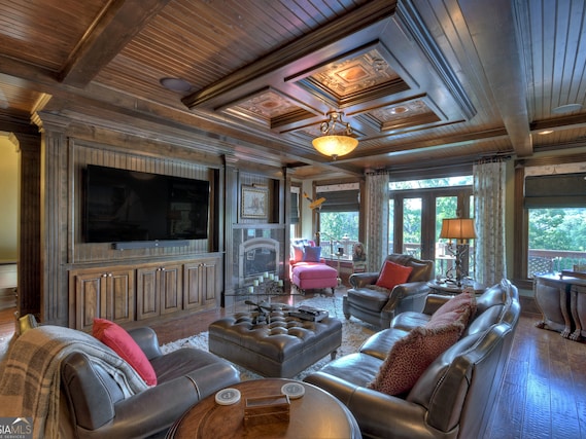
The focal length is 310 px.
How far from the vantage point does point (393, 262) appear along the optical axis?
4.54m

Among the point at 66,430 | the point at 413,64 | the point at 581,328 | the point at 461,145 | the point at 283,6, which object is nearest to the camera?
the point at 66,430

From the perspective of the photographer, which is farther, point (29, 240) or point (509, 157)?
point (509, 157)

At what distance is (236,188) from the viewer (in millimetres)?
5571

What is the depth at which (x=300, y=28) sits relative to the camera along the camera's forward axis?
1.95m

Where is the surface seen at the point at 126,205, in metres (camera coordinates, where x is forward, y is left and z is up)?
(4.05, 2.18, 0.19)

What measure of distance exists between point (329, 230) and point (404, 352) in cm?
628

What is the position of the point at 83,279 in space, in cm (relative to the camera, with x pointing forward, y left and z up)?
(366, 247, -70)

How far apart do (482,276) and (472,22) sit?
445 cm

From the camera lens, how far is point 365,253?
21.5 ft

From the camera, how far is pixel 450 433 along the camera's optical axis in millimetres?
1216

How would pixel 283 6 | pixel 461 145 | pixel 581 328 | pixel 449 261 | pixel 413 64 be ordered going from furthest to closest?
1. pixel 449 261
2. pixel 461 145
3. pixel 581 328
4. pixel 413 64
5. pixel 283 6

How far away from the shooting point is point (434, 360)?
156cm

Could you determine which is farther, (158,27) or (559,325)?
(559,325)

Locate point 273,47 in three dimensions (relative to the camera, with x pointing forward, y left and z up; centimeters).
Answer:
(219, 14, 122)

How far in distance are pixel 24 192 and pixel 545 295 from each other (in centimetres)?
657

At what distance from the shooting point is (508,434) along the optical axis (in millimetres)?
1997

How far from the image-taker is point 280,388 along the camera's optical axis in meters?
1.46

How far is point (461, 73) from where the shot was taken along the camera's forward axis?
251 centimetres

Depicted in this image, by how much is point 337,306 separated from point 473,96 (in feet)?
11.6

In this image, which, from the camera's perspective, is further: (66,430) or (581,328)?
(581,328)

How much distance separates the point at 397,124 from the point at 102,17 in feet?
10.4

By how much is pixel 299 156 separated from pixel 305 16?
3157 millimetres
